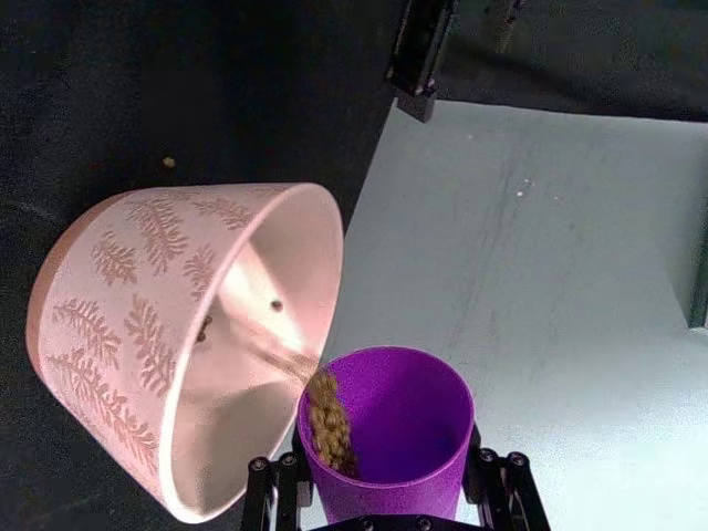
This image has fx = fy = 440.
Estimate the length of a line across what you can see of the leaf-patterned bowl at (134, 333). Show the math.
Actual span ≈ 11.8 cm
Edge pixels: (88, 431), (322, 188)
Span in the image = √((322 - 88)² + (431 - 188)²) = 337 px
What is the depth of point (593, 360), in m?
0.678
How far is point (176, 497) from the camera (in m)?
0.130
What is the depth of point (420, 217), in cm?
78.3
